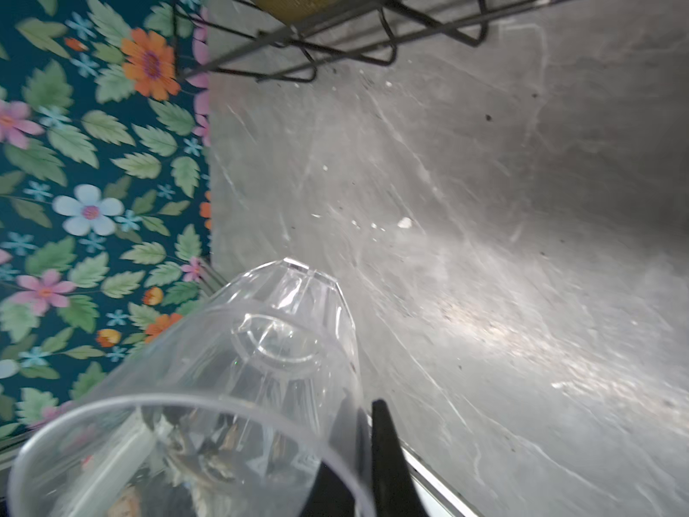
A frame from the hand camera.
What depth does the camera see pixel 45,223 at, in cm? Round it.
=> 52
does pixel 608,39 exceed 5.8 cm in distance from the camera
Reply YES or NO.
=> YES
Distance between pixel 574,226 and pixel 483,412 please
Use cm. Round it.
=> 14
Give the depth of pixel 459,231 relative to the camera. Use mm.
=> 208
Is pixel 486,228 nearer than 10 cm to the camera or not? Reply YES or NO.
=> NO
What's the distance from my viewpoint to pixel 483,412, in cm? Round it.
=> 21
